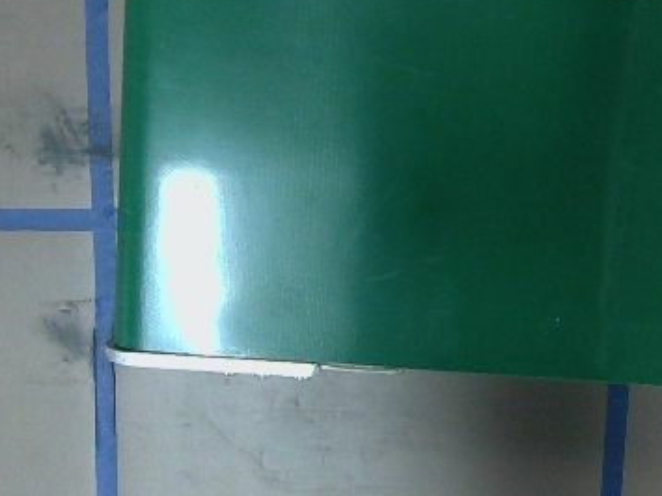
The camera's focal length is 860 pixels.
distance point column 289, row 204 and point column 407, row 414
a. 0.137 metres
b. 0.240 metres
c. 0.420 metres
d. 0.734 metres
a. 0.137 metres
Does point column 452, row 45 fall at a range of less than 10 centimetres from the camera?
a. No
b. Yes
a. No
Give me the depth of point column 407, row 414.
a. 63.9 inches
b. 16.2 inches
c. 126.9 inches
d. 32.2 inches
b. 16.2 inches
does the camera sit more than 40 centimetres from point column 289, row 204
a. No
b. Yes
a. No
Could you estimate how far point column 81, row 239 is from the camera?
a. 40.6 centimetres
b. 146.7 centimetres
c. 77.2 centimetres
a. 40.6 centimetres
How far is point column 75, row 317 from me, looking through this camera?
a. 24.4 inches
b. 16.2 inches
b. 16.2 inches
